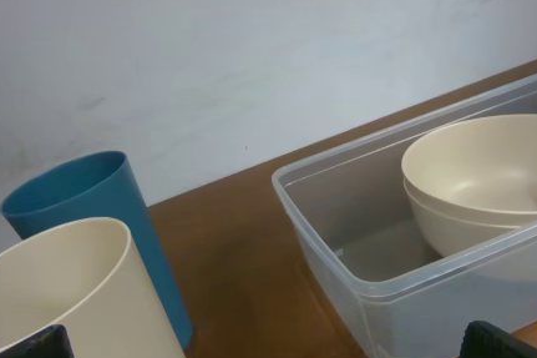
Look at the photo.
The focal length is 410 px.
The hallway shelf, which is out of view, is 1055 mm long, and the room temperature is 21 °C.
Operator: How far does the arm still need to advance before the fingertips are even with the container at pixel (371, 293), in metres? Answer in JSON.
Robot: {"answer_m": 0.111}
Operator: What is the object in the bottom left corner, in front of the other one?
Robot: A cream-coloured cup
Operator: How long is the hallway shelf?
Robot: The hallway shelf is 1055 mm long.
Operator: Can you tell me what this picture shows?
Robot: Two cups, one blue and one cream, stand on a brown wooden surface beside a clear plastic bin with cream bowls in it, against a pale wall.
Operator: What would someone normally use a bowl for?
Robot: A bowl is normally used for holding or serving food.
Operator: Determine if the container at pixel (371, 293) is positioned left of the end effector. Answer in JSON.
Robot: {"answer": false}
